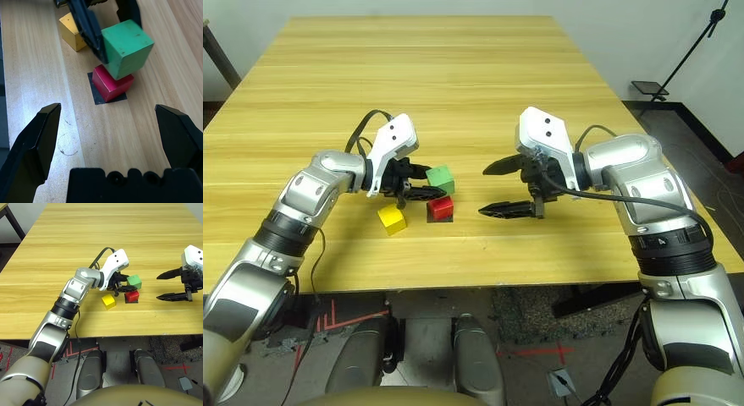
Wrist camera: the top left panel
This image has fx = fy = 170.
How far does the camera sit from point x=118, y=140?

22.2 cm.

How far back from point x=21, y=166 is the red block @ x=111, y=82 along the optical axis?

14.0 cm.

point x=150, y=150 or point x=152, y=20 nearer to camera

Point x=150, y=150.

Please tell me whether point x=20, y=168 or point x=89, y=113 is farther from the camera.

Point x=89, y=113.

Check whether the distance from the camera to point x=169, y=28 is below 10 cm. Yes or no?

No.

Estimate the distance that separates point x=21, y=166 and the red block @ x=111, y=82.

15.6 cm.

If I drew a straight line from point x=89, y=113 to point x=150, y=150, how long would it be?

9.4 cm.

